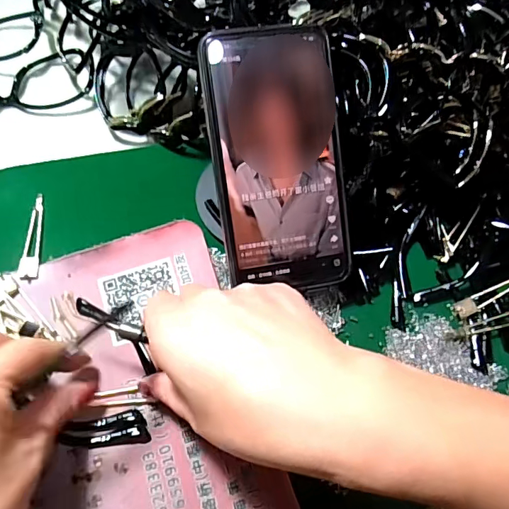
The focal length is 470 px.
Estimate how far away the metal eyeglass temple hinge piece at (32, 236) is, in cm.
31.9
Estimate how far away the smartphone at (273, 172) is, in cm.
28.3
